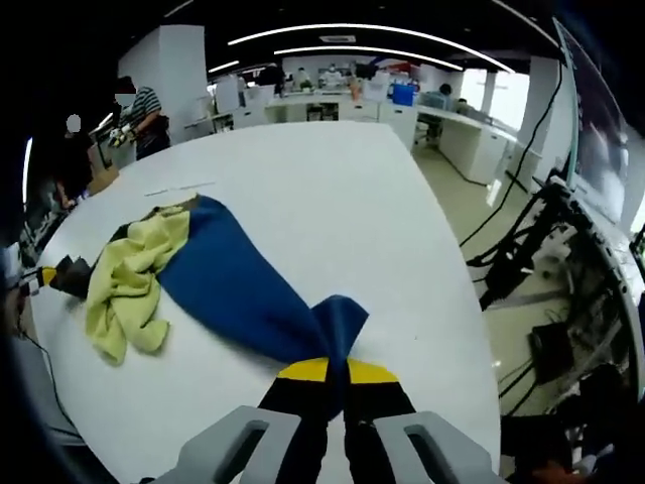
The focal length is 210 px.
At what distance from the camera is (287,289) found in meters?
0.209

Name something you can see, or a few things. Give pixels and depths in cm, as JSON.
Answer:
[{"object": "garment", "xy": [203, 277], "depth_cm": 22.2}]

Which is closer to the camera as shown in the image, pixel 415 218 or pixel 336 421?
pixel 336 421

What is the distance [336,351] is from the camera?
0.112 meters

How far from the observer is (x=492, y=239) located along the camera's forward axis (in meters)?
1.449

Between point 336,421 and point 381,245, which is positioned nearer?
point 336,421

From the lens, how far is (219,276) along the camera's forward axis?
0.223 meters

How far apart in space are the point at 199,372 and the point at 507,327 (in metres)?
1.433

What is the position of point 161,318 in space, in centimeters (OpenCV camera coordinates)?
(-20.4, 7.1, 18.8)

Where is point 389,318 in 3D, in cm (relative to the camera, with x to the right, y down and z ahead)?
(5.6, 5.8, 19.8)

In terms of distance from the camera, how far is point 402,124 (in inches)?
70.42

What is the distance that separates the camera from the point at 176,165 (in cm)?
56.1

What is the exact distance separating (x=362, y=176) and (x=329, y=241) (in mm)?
200

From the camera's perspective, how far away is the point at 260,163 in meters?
0.467

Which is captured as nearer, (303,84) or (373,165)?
(373,165)

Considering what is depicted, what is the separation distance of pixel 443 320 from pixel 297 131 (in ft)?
2.529

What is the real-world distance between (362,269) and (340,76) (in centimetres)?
596.0

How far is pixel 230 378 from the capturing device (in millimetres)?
154
